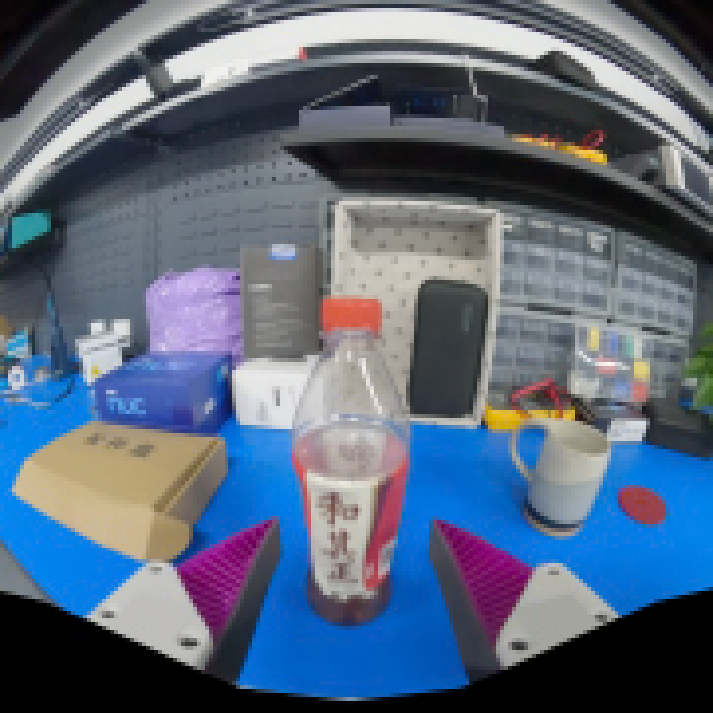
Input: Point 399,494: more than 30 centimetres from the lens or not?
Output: no
